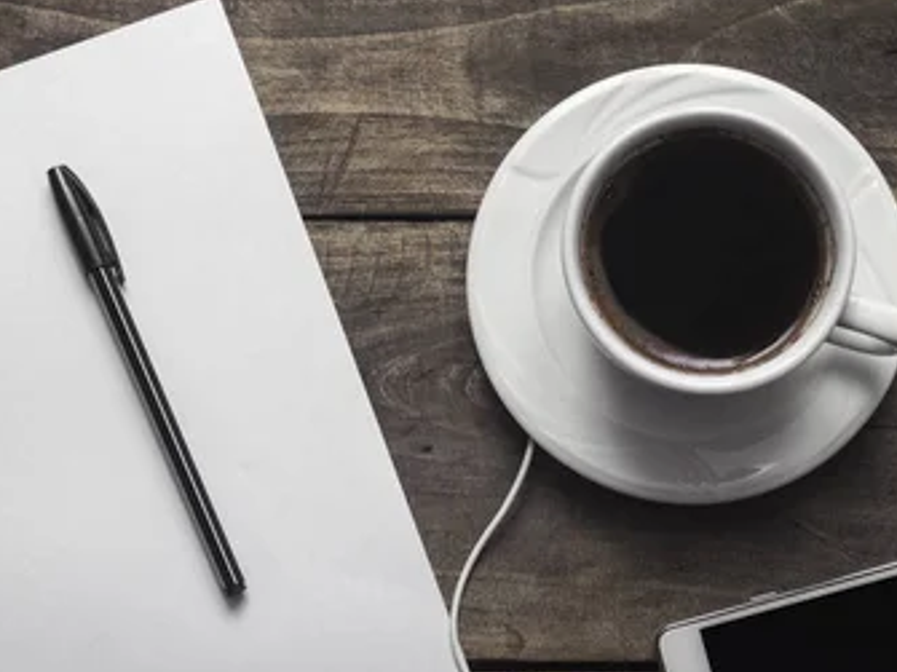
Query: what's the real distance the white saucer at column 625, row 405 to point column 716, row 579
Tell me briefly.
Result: approx 7.1 cm
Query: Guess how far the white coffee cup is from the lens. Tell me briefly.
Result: It's roughly 72.8 cm from the lens.
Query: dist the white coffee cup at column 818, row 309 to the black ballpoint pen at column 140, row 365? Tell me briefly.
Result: 22.3 cm or so.
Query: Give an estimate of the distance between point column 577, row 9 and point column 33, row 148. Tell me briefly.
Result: That's roughly 18.9 cm.
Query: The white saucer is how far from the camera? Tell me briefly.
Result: It's 76.7 cm away.
